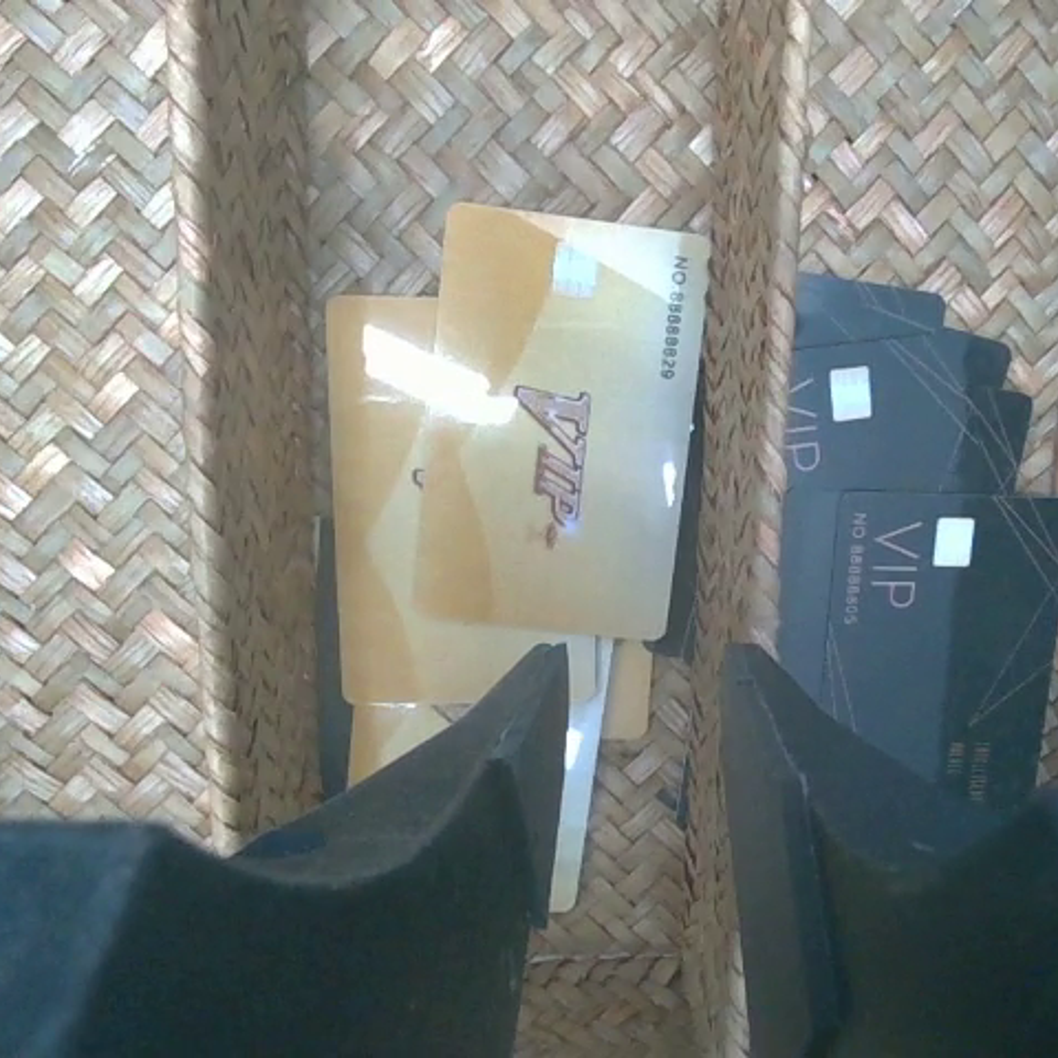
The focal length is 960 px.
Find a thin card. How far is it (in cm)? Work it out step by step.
Location: (574, 296)
Opposite edges: (532, 627), (581, 222)
Size in pixels = √((581 − 532)² + (627 − 222)²) = 408 px
Actual size ≈ 8.5 cm
Depth = focal length × actual size / size in pixels = 960 × 8.5 / 408 = 20.0 cm
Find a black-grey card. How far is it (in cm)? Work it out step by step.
Location: (944, 560)
Opposite edges: (826, 633), (1052, 655)
Size in pixels = √((1052 − 826)² + (655 − 633)²) = 227 px
Actual size ≈ 5.4 cm
Depth = focal length × actual size / size in pixels = 960 × 5.4 / 227 = 22.8 cm
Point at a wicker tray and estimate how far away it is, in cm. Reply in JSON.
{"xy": [144, 170], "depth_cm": 18.2}
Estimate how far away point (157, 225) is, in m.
0.18
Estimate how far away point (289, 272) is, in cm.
18.1
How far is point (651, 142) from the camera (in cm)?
19.3
